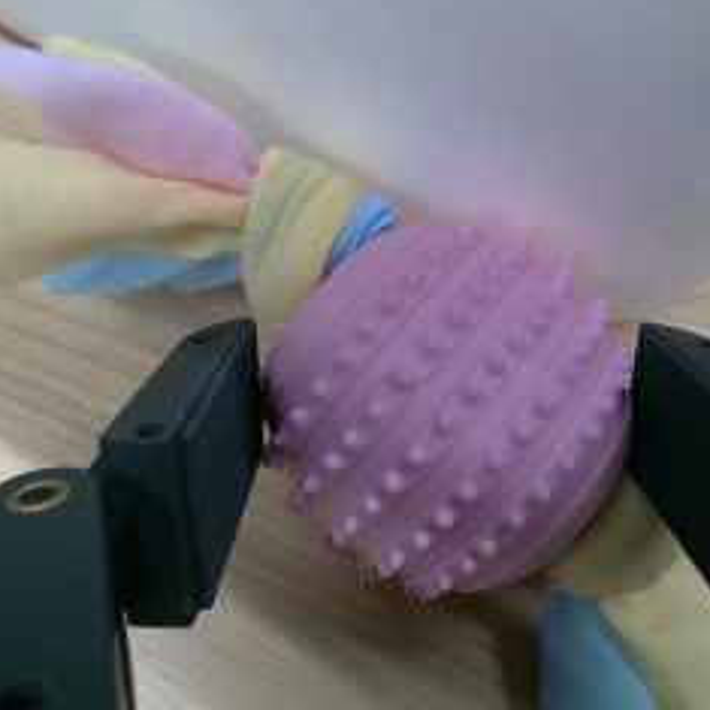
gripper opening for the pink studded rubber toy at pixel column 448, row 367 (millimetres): 48
